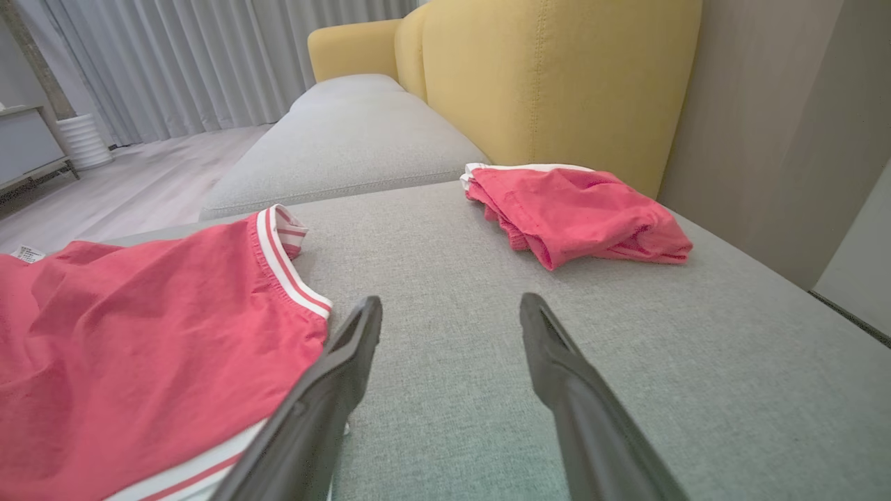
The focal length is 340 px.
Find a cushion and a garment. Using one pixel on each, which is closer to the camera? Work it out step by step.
Cushion: pixel (360, 140), depth ≈ 72.4 cm
Garment: pixel (571, 213), depth ≈ 28.6 cm
Depths: 28.6 < 72.4
Closer to the camera: garment
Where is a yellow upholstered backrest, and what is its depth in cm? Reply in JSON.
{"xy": [555, 75], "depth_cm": 53.1}
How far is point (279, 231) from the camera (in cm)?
27.9
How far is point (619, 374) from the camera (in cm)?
18.9
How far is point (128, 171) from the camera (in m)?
2.250
